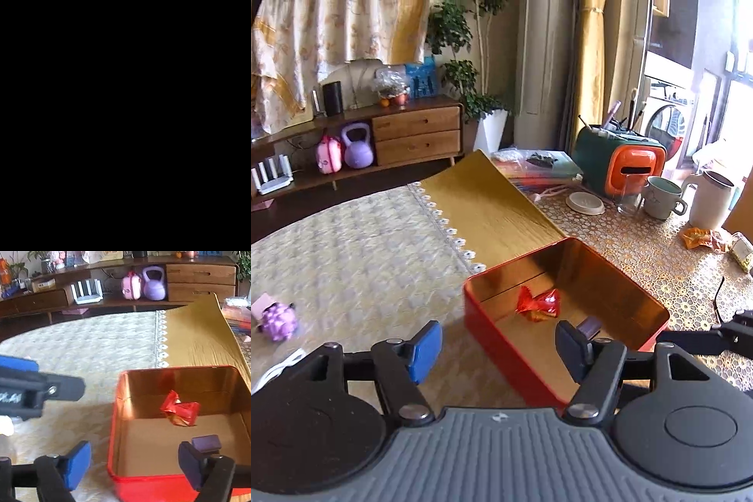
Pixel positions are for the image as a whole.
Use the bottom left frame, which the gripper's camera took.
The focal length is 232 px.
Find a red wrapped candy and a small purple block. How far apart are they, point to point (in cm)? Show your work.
Red wrapped candy: at (181, 410), depth ≈ 33.0 cm
Small purple block: at (206, 443), depth ≈ 28.4 cm
Difference in the image plane ≈ 4.8 cm
Depth difference = 33.0 - 28.4 = 4.6 cm
Straight-line distance = √(difference in the image plane² + depth difference²) = √(4.8² + 4.6²) = 6.6 cm
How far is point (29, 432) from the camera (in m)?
0.361
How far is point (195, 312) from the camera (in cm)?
61.1
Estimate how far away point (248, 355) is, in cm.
46.7
